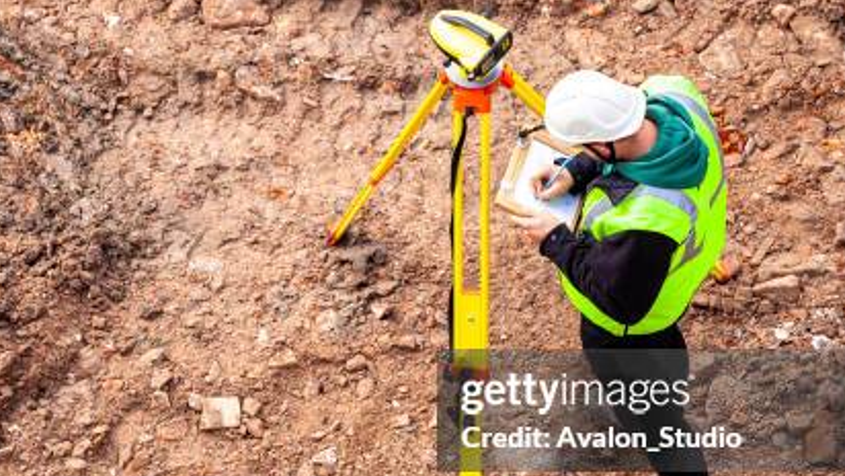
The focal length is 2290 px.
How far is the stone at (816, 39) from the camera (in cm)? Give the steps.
Endpoints: (800, 15), (833, 62)
True size ≈ 28.0 cm
Size in pixels = √((833 - 800)² + (62 - 15)²) = 57 px
Distance = focal length · true size / size in pixels = 2290 · 28.0 / 57 = 1124.9 cm
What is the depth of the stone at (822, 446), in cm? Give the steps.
Endpoints: (821, 421), (821, 466)
True size ≈ 17.2 cm
Size in pixels = 466 - 421 = 45 px
Distance = focal length · true size / size in pixels = 2290 · 17.2 / 45 = 875.3 cm
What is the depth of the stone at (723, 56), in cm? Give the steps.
Endpoints: (698, 59), (741, 59)
True size ≈ 21.1 cm
Size in pixels = 741 - 698 = 43 px
Distance = focal length · true size / size in pixels = 2290 · 21.1 / 43 = 1123.7 cm
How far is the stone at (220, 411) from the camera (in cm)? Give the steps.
Endpoints: (200, 413), (242, 413)
True size ≈ 17.4 cm
Size in pixels = 242 - 200 = 42 px
Distance = focal length · true size / size in pixels = 2290 · 17.4 / 42 = 948.7 cm
